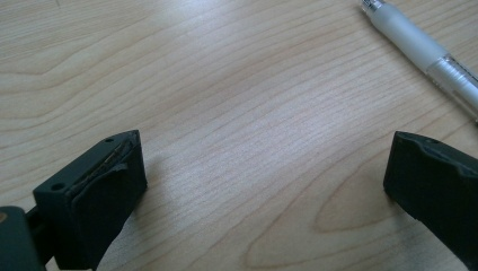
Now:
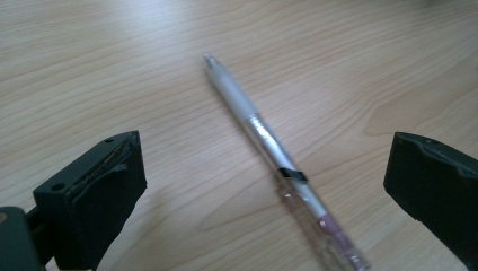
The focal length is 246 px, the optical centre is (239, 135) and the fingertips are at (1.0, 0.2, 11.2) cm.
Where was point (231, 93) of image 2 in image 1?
[405, 34]
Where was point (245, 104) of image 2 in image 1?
[427, 44]
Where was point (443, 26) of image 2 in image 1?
out of view
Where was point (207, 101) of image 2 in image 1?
[372, 46]
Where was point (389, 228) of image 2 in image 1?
out of view
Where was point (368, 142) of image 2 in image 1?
out of view
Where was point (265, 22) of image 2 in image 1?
out of view
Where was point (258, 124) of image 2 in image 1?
[450, 67]
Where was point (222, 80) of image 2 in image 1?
[392, 22]
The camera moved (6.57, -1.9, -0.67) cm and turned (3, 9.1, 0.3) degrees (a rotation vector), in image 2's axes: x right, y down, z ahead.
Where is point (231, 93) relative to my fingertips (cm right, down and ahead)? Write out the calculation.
Same point in image 1: (405, 34)
Lens distortion: small
Without the rotation = (405, 34) rotated by (-3, -9.1, -0.3) degrees = (350, 56)
Shift in x = 350 − 231 = 119 px
Pixels from centre = 350 − 239 = 111 px
Depth = (focal length × move right − pixels from centre × move ahead) ÷ shift = (246 × 6.57 − 111 × (-0.67)) ÷ 119 = (1616.22 − (-74.37)) ÷ 119 = 1690.59 ÷ 119 = 14.2 cm
Right of the camera = (x − centre x) × depth ÷ focal length = (231 − 239) × 14.2 ÷ 246 = -0.5 cm
Down from the camera = (y − centre y) × depth ÷ focal length = (93 − 135) × 14.2 ÷ 246 = -2.4 cm
Offset = (right, down, depth) − fingertips = (-0.5, -2.4, 14.2) − (1.0, 0.2, 11.2) = (-1.5, -2.6, 3.0) cm
Is that point where the fingertips would close? no
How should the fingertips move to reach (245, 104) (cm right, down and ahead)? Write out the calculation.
Same point in image 1: (427, 44)
Lens distortion: small
Without the rotation = (427, 44) rotated by (-3, -9.1, -0.3) degrees = (369, 66)
Shift in x = 369 − 245 = 124 px
Pixels from centre = 369 − 239 = 130 px
Depth = (focal length × move right − pixels from centre × move ahead) ÷ shift = (246 × 6.57 − 130 × (-0.67)) ÷ 124 = (1616.22 − (-87.1)) ÷ 124 = 1703.32 ÷ 124 = 13.7 cm
Right of the camera = (x − centre x) × depth ÷ focal length = (245 − 239) × 13.7 ÷ 246 = 0.3 cm
Down from the camera = (y − centre y) × depth ÷ focal length = (104 − 135) × 13.7 ÷ 246 = -1.7 cm
Offset = (right, down, depth) − fingertips = (0.3, -1.7, 13.7) − (1.0, 0.2, 11.2) = (-0.7, -1.9, 2.5) cm
Is that point where the fingertips would close? no
